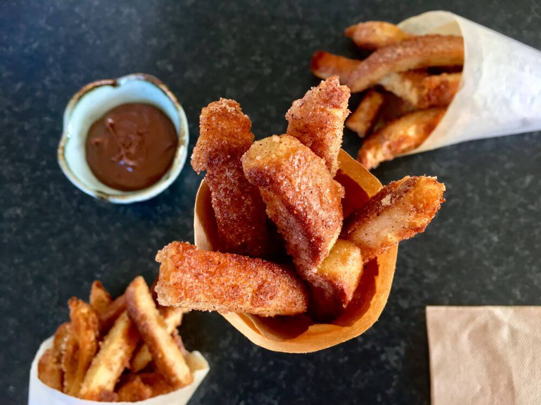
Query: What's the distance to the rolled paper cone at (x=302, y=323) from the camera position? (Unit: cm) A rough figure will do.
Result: around 33 cm
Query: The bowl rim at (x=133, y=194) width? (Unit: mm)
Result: around 77 mm
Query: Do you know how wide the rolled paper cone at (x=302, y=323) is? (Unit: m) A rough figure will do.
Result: around 0.10 m
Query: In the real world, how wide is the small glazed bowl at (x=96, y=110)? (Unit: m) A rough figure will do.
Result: around 0.08 m
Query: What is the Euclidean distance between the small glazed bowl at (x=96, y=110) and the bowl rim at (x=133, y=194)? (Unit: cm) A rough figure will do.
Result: around 6 cm
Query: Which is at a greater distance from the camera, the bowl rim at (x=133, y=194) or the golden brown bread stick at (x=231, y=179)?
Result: the bowl rim
